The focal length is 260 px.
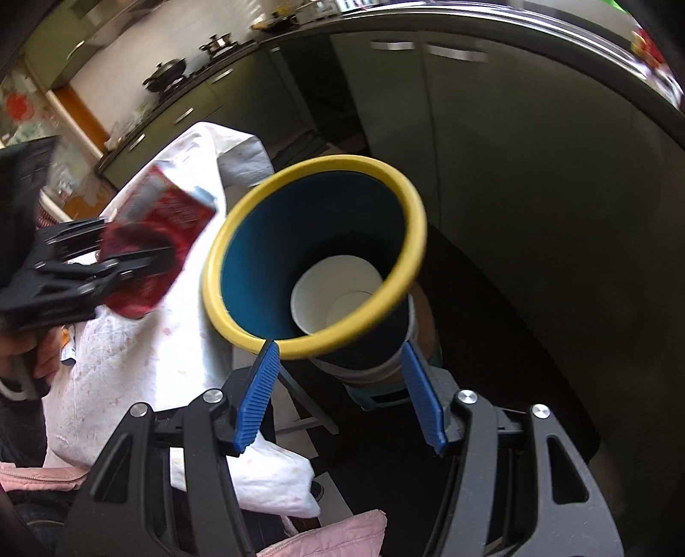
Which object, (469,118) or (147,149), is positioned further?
(147,149)

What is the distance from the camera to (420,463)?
608 millimetres

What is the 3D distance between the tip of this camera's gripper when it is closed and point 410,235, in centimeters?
11.6

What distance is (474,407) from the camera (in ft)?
0.213

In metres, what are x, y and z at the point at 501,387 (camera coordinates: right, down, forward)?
(0.473, 0.308, 0.616)

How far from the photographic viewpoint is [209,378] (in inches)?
8.79

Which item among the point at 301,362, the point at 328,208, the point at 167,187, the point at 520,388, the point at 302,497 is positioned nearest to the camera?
the point at 167,187

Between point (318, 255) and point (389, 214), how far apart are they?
148mm

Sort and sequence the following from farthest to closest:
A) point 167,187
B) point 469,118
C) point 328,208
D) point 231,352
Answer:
point 469,118 > point 328,208 > point 231,352 > point 167,187

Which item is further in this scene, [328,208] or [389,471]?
[389,471]

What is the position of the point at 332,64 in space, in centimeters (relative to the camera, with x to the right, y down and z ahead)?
(-2.2, -72.7, 66.1)

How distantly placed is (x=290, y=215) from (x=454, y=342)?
0.630 m

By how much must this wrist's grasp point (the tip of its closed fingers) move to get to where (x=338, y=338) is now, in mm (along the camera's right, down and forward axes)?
(-1, 3, 52)

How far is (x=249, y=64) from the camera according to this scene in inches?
41.96

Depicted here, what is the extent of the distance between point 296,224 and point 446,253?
67.3 centimetres

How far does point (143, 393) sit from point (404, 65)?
693mm

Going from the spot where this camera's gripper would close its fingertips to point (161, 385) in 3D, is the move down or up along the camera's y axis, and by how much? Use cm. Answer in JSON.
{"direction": "down", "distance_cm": 4.7}

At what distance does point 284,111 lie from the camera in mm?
1397

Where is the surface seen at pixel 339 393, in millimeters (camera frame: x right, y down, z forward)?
(0, 355, 789)

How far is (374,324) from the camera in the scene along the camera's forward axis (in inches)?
7.15

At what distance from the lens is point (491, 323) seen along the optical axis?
0.708m

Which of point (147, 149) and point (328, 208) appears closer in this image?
point (328, 208)

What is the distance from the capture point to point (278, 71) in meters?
1.167

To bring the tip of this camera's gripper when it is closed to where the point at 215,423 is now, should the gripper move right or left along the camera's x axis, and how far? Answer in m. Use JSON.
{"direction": "left", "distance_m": 0.038}

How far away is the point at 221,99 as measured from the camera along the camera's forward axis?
3.808ft

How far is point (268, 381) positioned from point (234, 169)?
558 millimetres

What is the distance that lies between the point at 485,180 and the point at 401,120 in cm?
29.8
